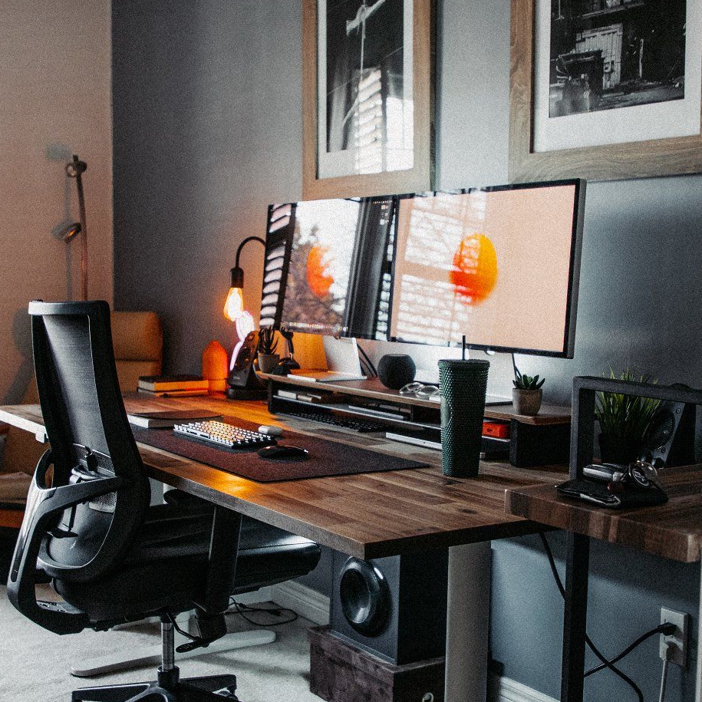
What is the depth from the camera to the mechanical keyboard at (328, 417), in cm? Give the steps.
Edge pixels: (284, 404), (385, 430)
Actual span across the line of sight: about 27.0 cm
Span in the image = sqrt((385 - 284)^2 + (430 - 404)^2) = 104 px
Focal length: about 1050 px
Depth = focal length * actual span / span in the image = 1050 * 27.0 / 104 = 272.6 cm
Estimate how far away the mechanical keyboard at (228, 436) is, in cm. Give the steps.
Edge pixels: (179, 423), (262, 445)
Actual span across the line of sight: about 20.3 cm
Span in the image = sqrt((262 - 179)^2 + (445 - 423)^2) = 86 px
Depth = focal length * actual span / span in the image = 1050 * 20.3 / 86 = 247.8 cm
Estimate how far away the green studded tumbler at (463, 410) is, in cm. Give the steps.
Edge pixels: (463, 359), (463, 477)
Actual span across the line of sight: about 23.2 cm
Span in the image = 477 - 359 = 118 px
Depth = focal length * actual span / span in the image = 1050 * 23.2 / 118 = 206.4 cm
